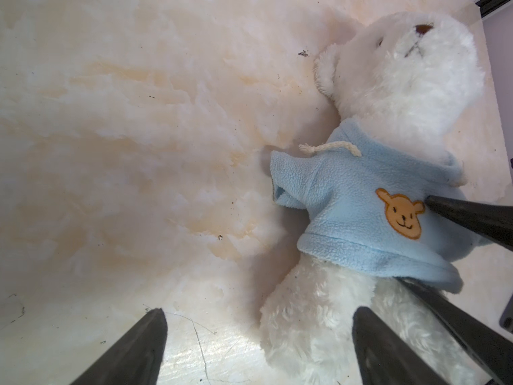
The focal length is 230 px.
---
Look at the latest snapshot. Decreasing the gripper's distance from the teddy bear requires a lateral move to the right.
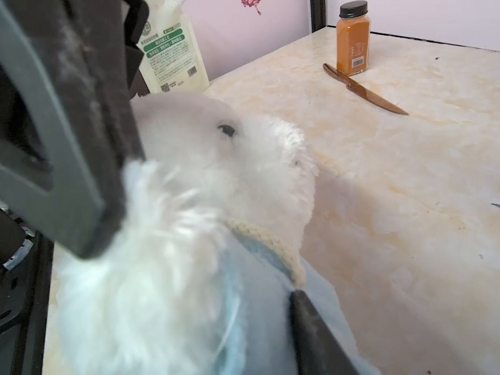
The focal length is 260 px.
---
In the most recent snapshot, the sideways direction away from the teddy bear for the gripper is right.
